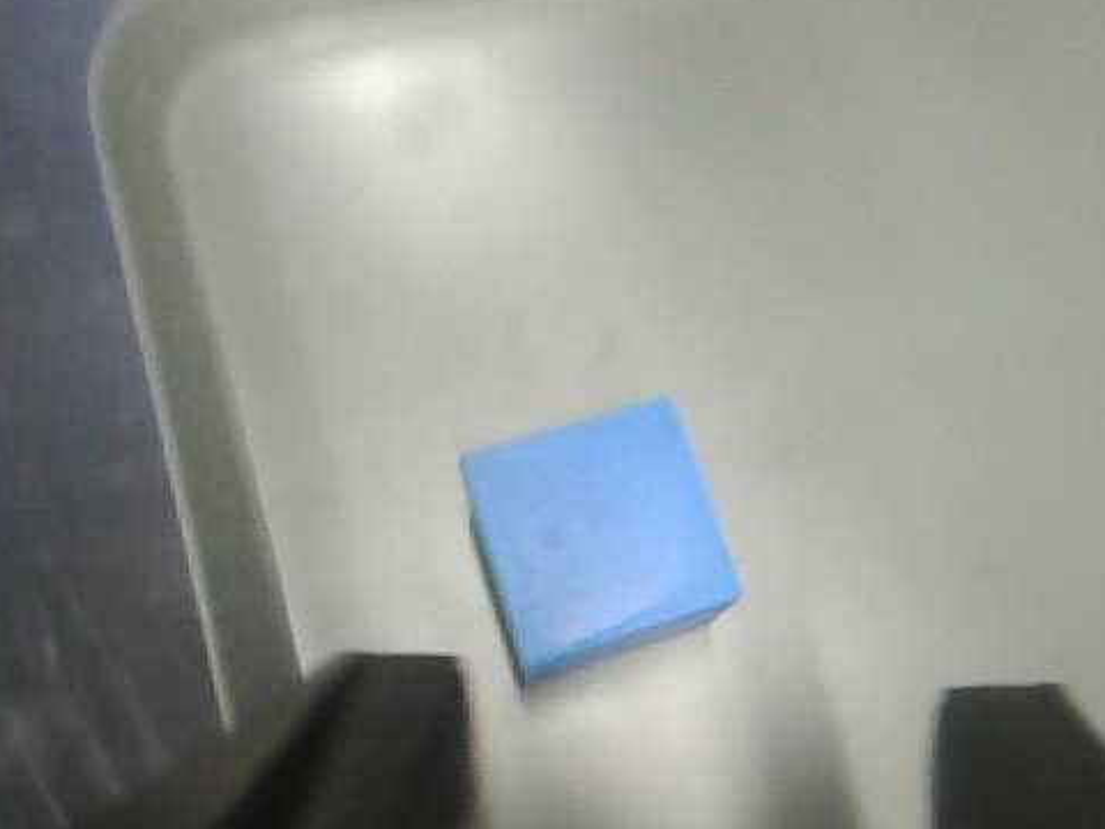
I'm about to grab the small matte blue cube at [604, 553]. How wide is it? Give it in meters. 0.036m
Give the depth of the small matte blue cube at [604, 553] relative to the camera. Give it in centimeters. 17.6cm
